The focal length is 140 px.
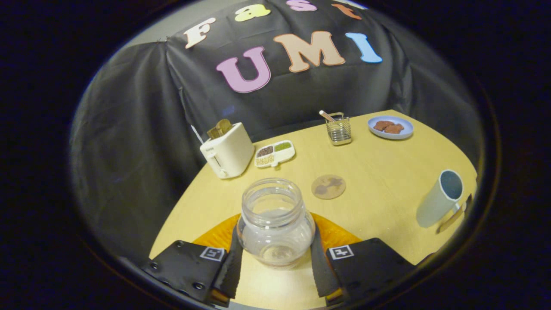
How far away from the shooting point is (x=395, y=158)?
330 mm

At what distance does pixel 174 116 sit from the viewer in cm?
62.5

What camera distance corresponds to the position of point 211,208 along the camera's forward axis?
1.235 feet

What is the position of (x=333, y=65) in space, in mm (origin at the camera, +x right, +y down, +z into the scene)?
(288, -572, 537)

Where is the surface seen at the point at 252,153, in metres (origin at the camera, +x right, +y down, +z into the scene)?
(-0.111, -0.034, 0.570)

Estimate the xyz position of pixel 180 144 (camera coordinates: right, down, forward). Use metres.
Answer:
(-0.584, -0.105, 0.687)

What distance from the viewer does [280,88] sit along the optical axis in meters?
0.64

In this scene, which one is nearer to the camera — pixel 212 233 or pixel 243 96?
pixel 212 233

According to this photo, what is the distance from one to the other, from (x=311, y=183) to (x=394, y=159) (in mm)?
283

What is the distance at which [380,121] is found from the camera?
0.49 metres

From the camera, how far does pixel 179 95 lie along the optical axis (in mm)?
621

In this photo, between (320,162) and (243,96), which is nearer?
(320,162)

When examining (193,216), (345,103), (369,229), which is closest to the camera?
(369,229)

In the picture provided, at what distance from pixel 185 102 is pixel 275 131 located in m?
0.61

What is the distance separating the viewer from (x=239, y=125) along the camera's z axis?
52.9cm

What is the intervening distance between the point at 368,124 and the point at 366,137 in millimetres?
91

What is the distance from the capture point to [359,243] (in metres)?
0.07

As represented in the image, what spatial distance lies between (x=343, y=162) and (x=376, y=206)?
0.19 m

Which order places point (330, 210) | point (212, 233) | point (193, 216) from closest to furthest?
1. point (212, 233)
2. point (330, 210)
3. point (193, 216)

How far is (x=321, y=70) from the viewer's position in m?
0.56

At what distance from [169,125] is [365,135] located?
97.9 cm

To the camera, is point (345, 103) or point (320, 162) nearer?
point (320, 162)

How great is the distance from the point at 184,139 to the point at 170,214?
1.712ft
